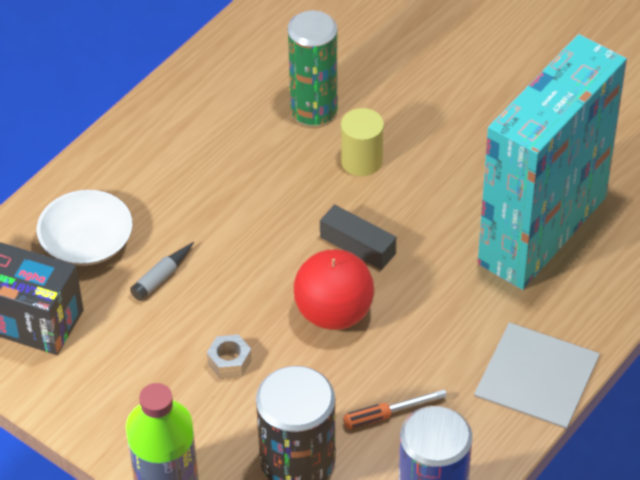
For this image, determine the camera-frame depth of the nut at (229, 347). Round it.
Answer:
2.1 meters.
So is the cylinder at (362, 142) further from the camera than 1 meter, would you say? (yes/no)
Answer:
Yes.
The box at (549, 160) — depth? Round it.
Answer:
2.0 meters.
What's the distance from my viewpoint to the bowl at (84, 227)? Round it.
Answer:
2.2 meters.
